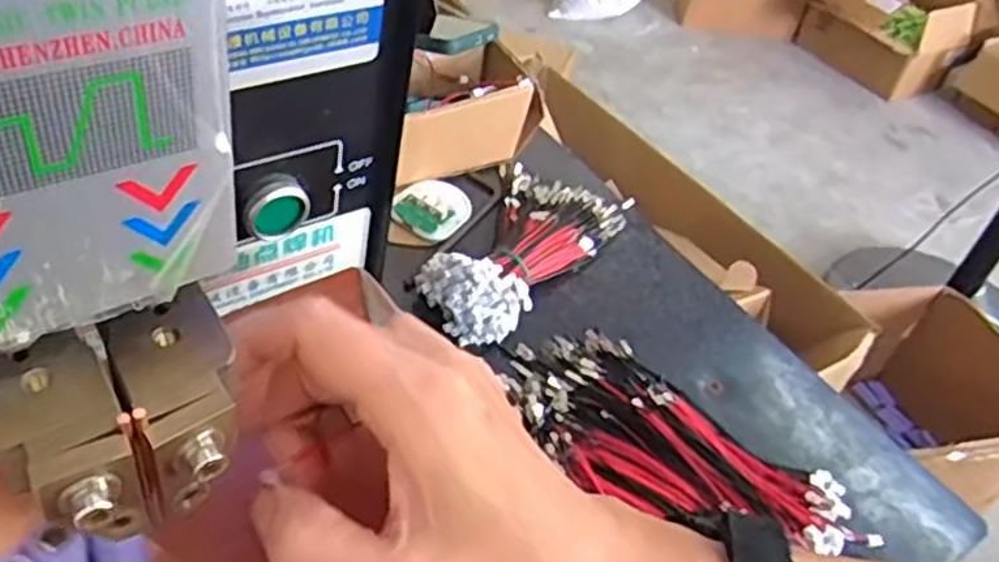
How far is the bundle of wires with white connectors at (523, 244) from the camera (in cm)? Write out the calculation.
Opposite edges: (586, 188), (451, 340)
True size ≈ 13.3 cm
Size in pixels = √((586 − 451)² + (340 − 188)²) = 203 px
Focal length ≈ 820 px
Distance from the camera = focal length × true size ÷ size in pixels = 820 × 13.3 ÷ 203 = 53.7 cm
